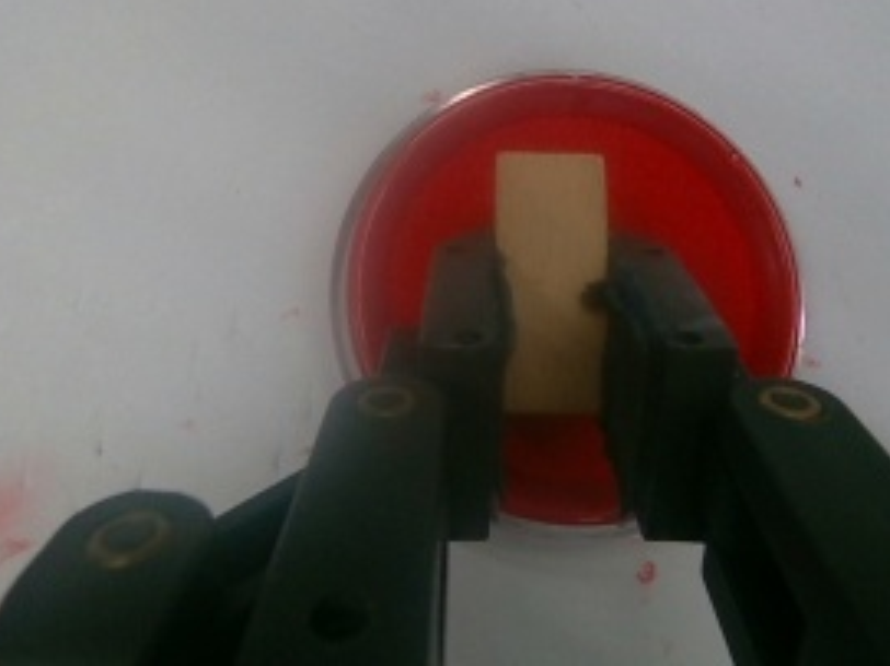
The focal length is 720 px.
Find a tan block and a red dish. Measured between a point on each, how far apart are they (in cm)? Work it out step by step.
Tan block: at (550, 273), depth ≈ 9.5 cm
Red dish: at (711, 208), depth ≈ 12.6 cm
Difference in the image plane ≈ 3.3 cm
Depth difference = 12.6 - 9.5 = 3.1 cm
Distance = √(difference in the image plane² + depth difference²) = √(3.3² + 3.1²) = 4.5 cm
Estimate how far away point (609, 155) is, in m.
0.128
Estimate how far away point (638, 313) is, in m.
0.082
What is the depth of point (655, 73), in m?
0.145
